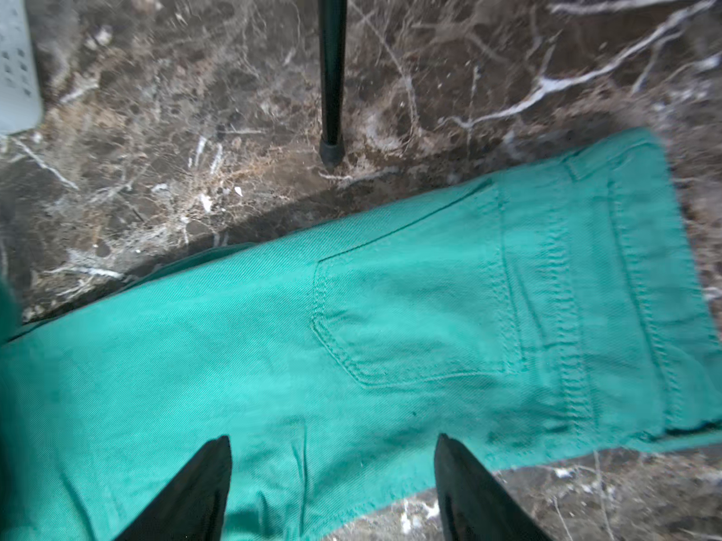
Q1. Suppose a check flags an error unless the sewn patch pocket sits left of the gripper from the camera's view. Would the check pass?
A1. no

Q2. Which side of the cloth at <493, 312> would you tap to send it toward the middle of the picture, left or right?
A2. right

